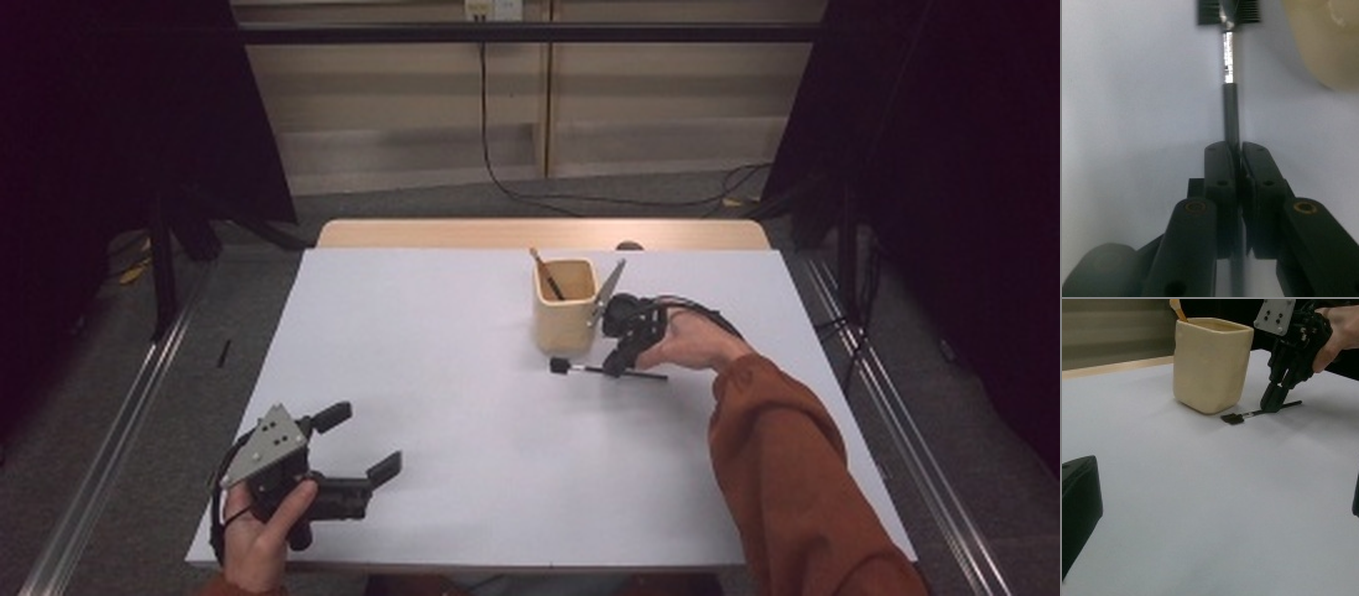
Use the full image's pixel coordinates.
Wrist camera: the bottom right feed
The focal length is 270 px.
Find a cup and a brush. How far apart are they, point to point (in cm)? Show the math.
Cup: at (1211, 363), depth ~ 32.7 cm
Brush: at (1244, 417), depth ~ 38.0 cm
Gap in the image plane ~ 7.7 cm
Depth gap = 38.0 - 32.7 = 5.3 cm
Total distance = sqrt(gap in the image plane**2 + depth gap**2) = sqrt(7.7**2 + 5.3**2) = 9.3 cm
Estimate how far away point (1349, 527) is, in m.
0.229
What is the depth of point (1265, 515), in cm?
23.0
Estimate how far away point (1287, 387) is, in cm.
38.0
